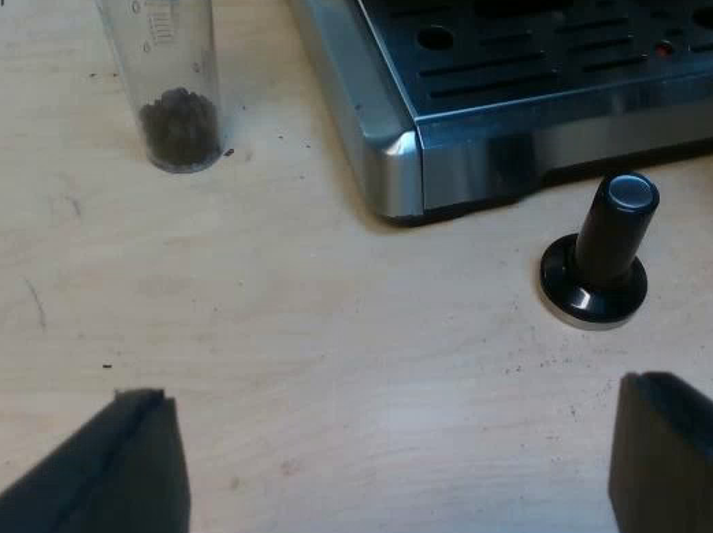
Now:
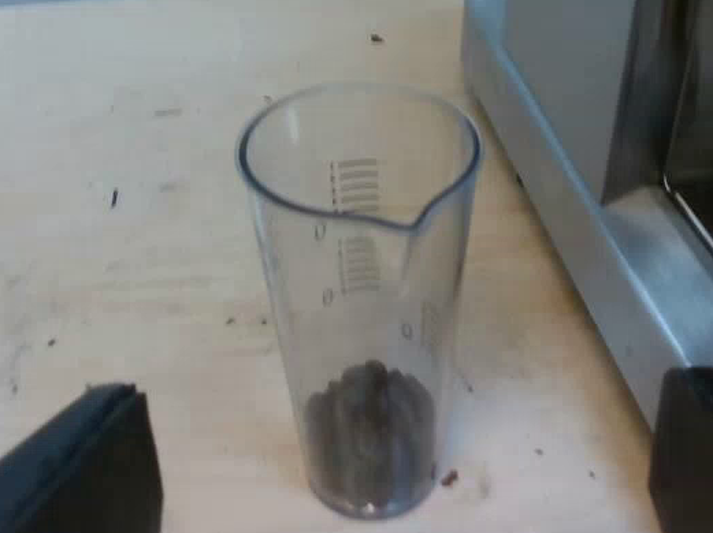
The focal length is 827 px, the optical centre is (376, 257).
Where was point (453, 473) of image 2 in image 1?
[231, 150]
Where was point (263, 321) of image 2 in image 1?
[114, 74]
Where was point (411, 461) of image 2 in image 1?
[201, 137]
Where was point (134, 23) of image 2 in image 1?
out of view
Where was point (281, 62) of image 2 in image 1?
out of view
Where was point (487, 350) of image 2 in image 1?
[256, 87]
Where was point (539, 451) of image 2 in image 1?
[281, 137]
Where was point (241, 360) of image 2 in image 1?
[102, 97]
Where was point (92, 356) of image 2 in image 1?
[5, 98]
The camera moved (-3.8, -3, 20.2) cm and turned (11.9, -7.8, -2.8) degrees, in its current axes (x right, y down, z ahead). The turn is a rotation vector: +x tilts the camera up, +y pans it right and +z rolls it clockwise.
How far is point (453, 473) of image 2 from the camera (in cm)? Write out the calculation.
Same point in image 1: (231, 150)
Lens distortion: small
Corrected for the turn = (231, 150) rotated by (-11.9, 7.8, 2.8) degrees = (347, 319)
Parallax in y = 319 - 473 = -154 px
Pixels from centre = 319 - 257 = 62 px
Depth = (focal length · move down - pixels from centre · move ahead) / parallax = (827 · (-3) - 62 · 20.2) / (-154) = (-2481 - 1252.4) / (-154) = -3733.4 / (-154) = 24.2 cm
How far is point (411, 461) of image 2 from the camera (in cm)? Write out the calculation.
Same point in image 1: (201, 137)
Lens distortion: small
Corrected for the turn = (201, 137) rotated by (-11.9, 7.8, 2.8) degrees = (319, 305)
Parallax in y = 305 - 461 = -156 px
Pixels from centre = 305 - 257 = 48 px
Depth = (focal length · move down - pixels from centre · move ahead) / parallax = (827 · (-3) - 48 · 20.2) / (-156) = (-2481 - 969.6) / (-156) = -3450.6 / (-156) = 22.1 cm
